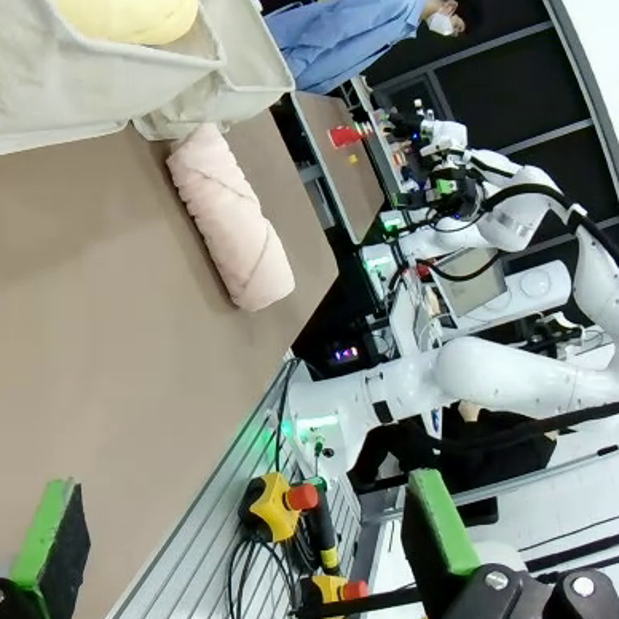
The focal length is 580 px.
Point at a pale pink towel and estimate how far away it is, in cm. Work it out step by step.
Location: (246, 249)
Edge pixels: (189, 136), (272, 302)
Apparent span = √((272 - 189)² + (302 - 136)²) = 186 px
Physical span ≈ 20.7 cm
Depth = focal length × physical span / apparent span = 580 × 20.7 / 186 = 64.5 cm
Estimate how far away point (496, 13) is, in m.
3.482
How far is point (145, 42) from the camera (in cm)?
46.7
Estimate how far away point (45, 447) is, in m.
0.360
